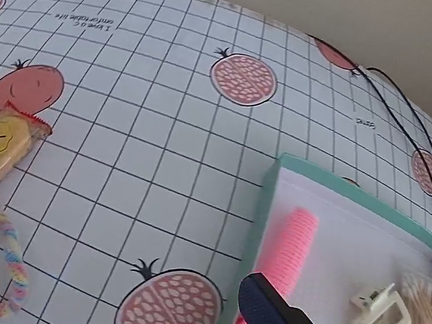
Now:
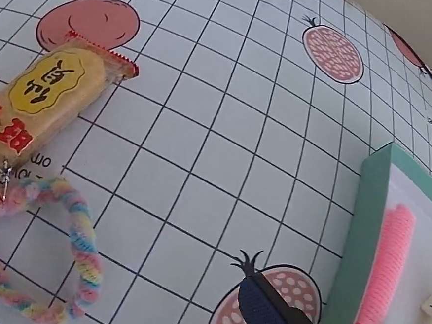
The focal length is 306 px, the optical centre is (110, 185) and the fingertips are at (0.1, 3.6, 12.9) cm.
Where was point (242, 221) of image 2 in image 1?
[139, 236]
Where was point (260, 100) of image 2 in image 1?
[159, 137]
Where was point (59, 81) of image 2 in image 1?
out of view
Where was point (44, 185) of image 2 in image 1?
out of view
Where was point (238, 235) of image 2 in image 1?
[136, 248]
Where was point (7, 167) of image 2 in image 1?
out of view
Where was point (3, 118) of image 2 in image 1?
out of view
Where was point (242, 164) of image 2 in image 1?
[139, 191]
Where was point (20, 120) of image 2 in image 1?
out of view
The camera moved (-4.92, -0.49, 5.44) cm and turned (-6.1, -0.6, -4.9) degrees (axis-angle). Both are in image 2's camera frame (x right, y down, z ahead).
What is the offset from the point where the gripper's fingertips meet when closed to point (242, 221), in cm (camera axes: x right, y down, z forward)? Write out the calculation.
Match in image 1: (139, 236)
Lens distortion: too large to triangulate
Depth ≈ 14.8 cm
Right of the camera ≈ 6.9 cm
Down from the camera ≈ 1.9 cm
Offset = (right, down, depth) - fingertips = (6.9, 1.9, 14.8) - (0.1, 3.6, 12.9) = (6.8, -1.7, 1.9) cm
Between the fingers? no
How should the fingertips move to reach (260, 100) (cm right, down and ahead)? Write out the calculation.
Match in image 1: (159, 137)
Lens distortion: too large to triangulate
Depth ≈ 16.6 cm
Right of the camera ≈ 9.2 cm
Down from the camera ≈ -5.2 cm
Offset = (right, down, depth) - fingertips = (9.2, -5.2, 16.6) - (0.1, 3.6, 12.9) = (9.1, -8.8, 3.7) cm
Between the fingers? no
